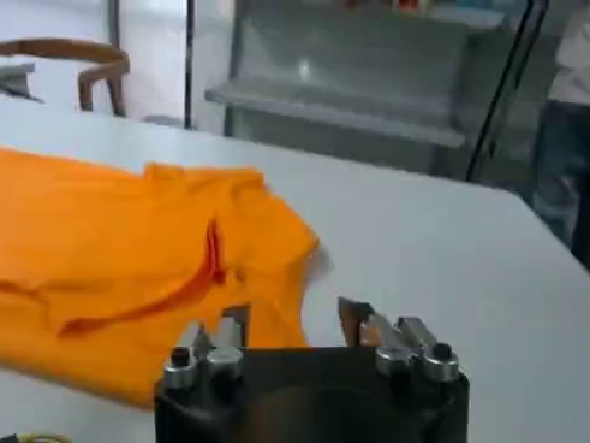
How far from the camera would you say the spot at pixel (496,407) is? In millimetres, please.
270 millimetres
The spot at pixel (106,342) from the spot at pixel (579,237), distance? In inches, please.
53.7 inches
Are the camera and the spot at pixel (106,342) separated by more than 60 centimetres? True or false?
False
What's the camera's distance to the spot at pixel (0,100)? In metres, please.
0.736 metres
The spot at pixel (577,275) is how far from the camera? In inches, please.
17.9 inches
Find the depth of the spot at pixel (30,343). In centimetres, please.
25.6 centimetres
